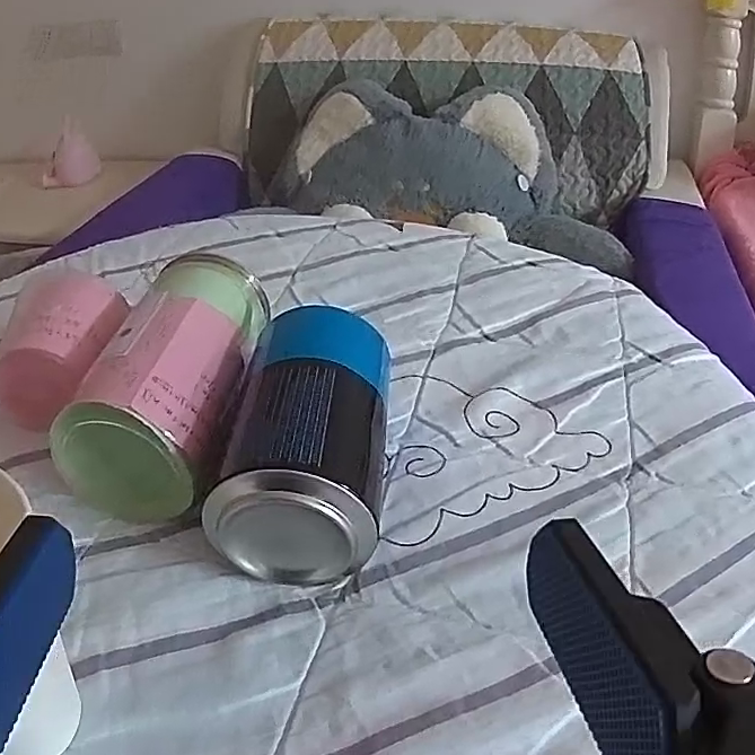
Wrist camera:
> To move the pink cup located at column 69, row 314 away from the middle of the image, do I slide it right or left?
left
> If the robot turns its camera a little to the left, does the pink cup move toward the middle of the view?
yes
